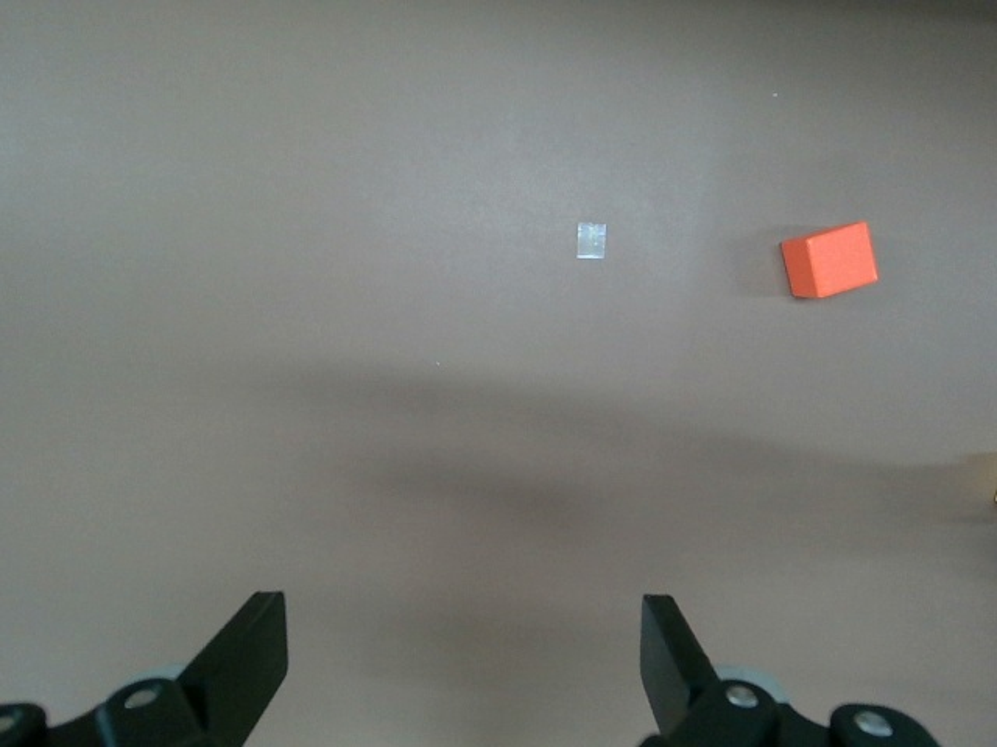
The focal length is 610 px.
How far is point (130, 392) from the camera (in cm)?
54.8
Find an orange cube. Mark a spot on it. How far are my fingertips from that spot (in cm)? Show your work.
Where the fingertips would meet: pixel (465, 608), depth ≈ 16.4 cm
Orange cube: pixel (826, 260), depth ≈ 47.6 cm
Ahead = object depth − fingertip depth = 47.6 − 16.4 = 31.2 cm
Right of the fingertips ≈ 26.6 cm
Down from the fingertips ≈ -15.7 cm
Distance = √(ahead² + right² + down²) = √(31.2² + 26.6² + (-15.7)²) = 43.9 cm
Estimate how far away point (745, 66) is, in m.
0.49
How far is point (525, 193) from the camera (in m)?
0.51
